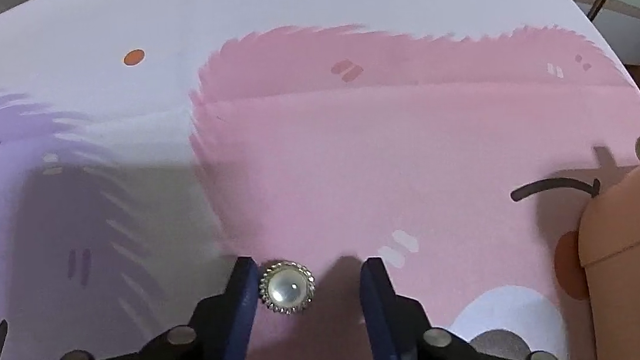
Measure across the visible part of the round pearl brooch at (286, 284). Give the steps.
True span ≈ 1.9 cm
Edge pixels: (283, 313), (290, 261)
Span in the image = √((290 − 283)² + (313 − 261)²) = 52 px
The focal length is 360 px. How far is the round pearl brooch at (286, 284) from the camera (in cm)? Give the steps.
Distance from the camera = focal length × true span ÷ span in the image = 360 × 1.9 ÷ 52 = 13.2 cm
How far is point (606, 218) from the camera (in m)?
0.12
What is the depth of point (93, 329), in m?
0.12
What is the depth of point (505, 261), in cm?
13.4
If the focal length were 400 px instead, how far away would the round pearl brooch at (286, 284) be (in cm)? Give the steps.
Distance from the camera = focal length × true span ÷ span in the image = 400 × 1.9 ÷ 52 = 14.6 cm
